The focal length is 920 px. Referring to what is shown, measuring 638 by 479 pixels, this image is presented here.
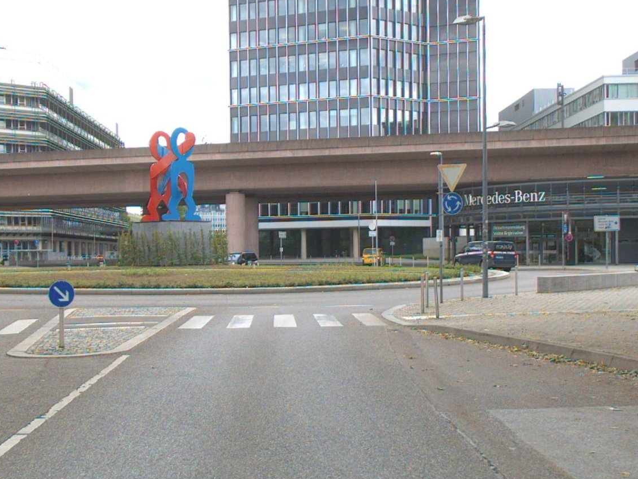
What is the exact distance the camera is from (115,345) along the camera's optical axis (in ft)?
48.3

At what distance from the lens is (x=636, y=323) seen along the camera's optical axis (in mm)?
16531

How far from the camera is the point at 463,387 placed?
1074cm

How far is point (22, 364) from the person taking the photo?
1278 centimetres

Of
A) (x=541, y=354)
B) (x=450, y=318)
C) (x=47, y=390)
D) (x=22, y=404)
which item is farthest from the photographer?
(x=450, y=318)

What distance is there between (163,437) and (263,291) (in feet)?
86.9

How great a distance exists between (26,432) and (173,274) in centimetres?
3200

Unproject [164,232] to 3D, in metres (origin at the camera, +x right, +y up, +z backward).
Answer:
(-8.39, 0.34, -49.53)

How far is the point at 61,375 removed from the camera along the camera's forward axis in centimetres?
1145

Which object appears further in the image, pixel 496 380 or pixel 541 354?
pixel 541 354

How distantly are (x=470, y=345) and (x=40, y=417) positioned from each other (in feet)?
28.0

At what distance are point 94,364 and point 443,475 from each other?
24.3 feet

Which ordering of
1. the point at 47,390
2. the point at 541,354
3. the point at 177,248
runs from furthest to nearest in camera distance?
the point at 177,248 > the point at 541,354 > the point at 47,390

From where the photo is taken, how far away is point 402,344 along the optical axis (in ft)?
52.2

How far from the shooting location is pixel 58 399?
9.54m

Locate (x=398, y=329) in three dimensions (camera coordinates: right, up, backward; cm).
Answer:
(161, -175, -1876)

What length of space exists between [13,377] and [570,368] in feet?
23.5

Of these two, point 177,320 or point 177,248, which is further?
point 177,248

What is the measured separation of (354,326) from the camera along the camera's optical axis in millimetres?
19350

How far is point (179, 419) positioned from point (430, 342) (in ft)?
26.4

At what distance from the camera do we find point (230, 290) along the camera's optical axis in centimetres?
3372

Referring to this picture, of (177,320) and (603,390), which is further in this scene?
(177,320)

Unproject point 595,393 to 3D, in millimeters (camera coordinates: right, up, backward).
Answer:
(3016, -1600, -10177)
